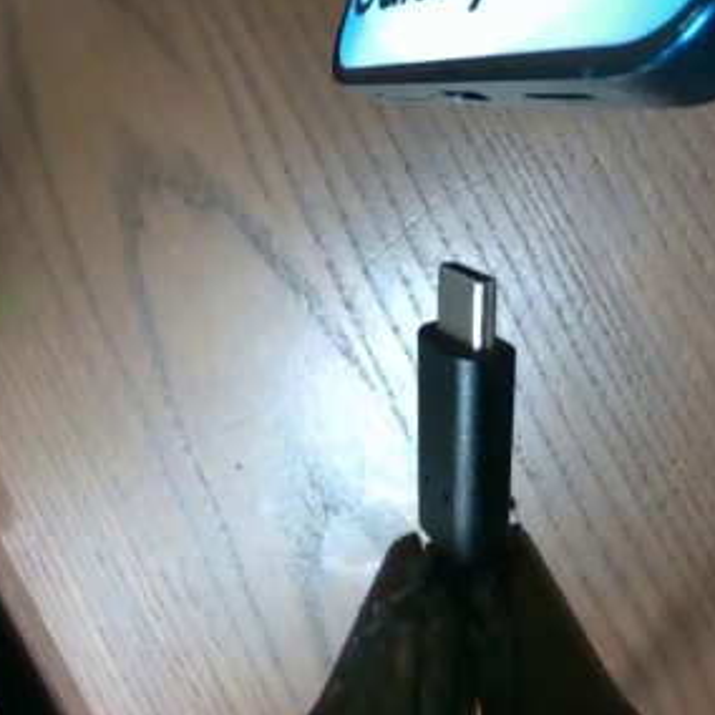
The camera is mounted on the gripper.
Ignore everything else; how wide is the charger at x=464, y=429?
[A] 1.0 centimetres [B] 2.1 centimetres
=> A
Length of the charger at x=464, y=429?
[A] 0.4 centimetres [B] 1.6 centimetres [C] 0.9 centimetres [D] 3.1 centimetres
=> D
